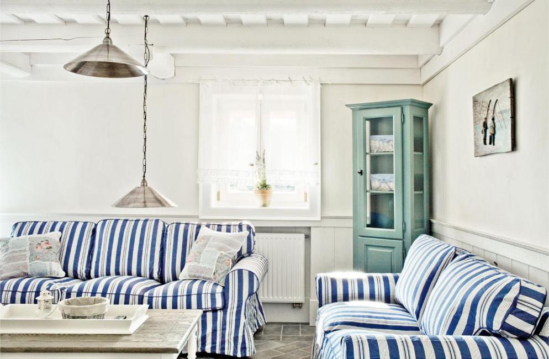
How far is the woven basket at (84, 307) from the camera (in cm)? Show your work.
Edges: (58, 305), (109, 305)
Actual size ≈ 25.6 cm
Size in the image = 109 - 58 = 51 px
Focal length ≈ 450 px
Depth = focal length * actual size / size in the image = 450 * 25.6 / 51 = 225.9 cm
